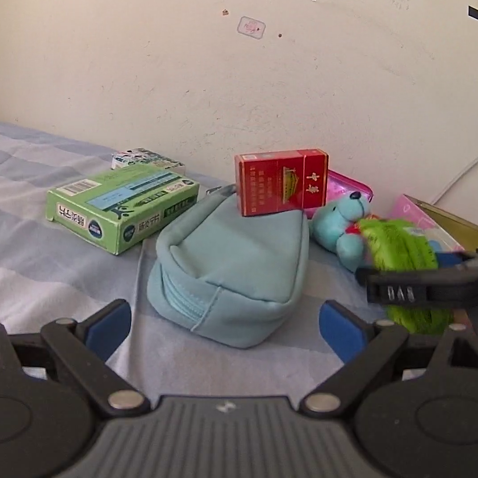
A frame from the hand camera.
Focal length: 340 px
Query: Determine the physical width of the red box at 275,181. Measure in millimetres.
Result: 57
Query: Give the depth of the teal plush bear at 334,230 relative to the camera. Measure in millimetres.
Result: 328
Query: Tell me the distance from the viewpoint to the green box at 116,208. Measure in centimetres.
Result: 23.6
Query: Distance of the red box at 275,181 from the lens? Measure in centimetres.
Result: 30.7
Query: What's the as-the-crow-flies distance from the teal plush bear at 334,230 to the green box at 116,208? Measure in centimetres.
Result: 21.3
